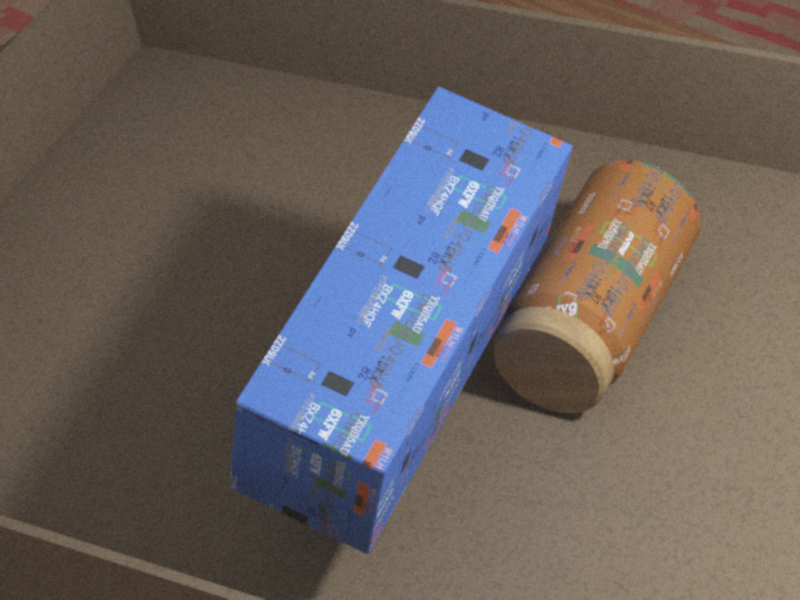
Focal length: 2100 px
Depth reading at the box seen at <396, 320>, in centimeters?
89 cm
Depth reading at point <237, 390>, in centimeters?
103 cm
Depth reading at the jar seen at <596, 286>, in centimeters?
96 cm
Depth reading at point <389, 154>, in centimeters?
115 cm
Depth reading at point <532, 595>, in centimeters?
91 cm
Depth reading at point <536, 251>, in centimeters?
99 cm
